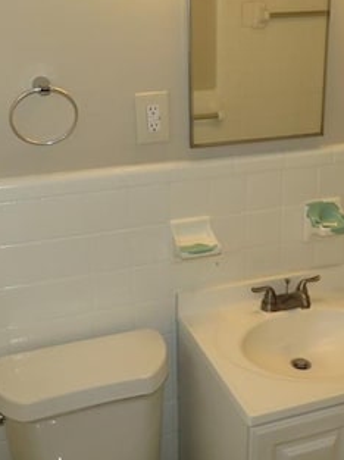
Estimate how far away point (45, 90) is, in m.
1.351
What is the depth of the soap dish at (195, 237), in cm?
153.8
